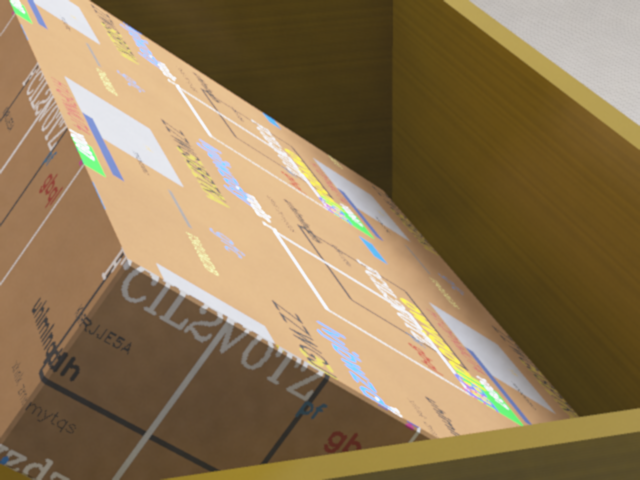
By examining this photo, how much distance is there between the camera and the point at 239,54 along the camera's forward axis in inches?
28.76

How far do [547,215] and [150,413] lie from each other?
25.9 centimetres

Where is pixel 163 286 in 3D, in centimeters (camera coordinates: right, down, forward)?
(-3.1, 0.9, 36.1)

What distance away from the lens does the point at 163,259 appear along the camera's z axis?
0.38 m

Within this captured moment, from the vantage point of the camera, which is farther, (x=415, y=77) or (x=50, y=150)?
(x=415, y=77)

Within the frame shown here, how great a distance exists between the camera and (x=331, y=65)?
0.74m

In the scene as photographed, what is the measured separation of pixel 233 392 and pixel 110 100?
0.15 m

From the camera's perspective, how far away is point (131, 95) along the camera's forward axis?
1.735ft

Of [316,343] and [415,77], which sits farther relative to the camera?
[415,77]

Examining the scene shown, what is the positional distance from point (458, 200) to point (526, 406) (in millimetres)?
202

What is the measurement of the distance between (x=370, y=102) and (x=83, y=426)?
40.4 centimetres

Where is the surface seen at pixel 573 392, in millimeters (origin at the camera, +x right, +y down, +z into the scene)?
(84, 50, 596)

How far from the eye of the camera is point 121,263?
14.10 inches

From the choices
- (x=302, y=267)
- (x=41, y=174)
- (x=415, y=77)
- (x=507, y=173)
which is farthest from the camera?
(x=415, y=77)

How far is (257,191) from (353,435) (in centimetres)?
15.0

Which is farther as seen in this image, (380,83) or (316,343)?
(380,83)

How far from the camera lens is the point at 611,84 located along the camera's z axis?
3518 millimetres

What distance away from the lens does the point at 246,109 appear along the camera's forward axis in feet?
2.17

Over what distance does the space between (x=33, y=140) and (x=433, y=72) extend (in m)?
0.28

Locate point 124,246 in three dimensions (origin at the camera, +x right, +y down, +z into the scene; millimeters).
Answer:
(-40, 1, 364)

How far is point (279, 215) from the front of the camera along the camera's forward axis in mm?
511

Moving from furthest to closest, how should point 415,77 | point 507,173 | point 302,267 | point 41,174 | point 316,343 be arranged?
point 415,77, point 507,173, point 302,267, point 41,174, point 316,343

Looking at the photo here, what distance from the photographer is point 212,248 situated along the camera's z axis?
0.42 metres
